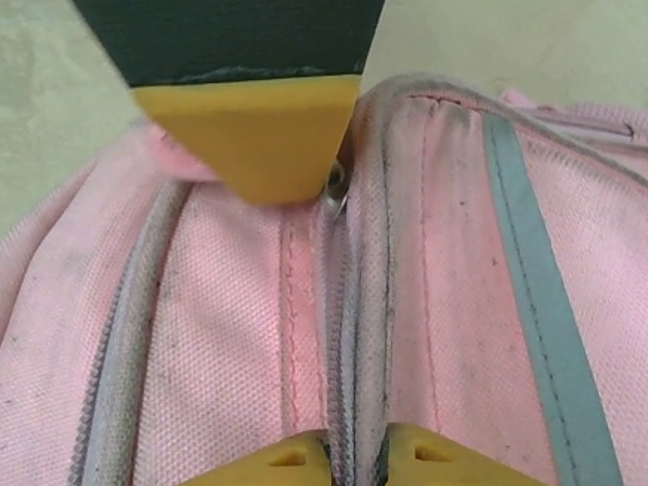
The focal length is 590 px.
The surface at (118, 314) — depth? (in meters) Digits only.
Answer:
0.109
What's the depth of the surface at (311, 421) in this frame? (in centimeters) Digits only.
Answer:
10.2
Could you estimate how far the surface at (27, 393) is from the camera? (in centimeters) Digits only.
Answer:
10.8
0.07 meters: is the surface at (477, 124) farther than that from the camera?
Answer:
Yes
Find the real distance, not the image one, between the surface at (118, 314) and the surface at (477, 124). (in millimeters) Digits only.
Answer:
103
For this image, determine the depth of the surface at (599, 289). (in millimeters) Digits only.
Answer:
150
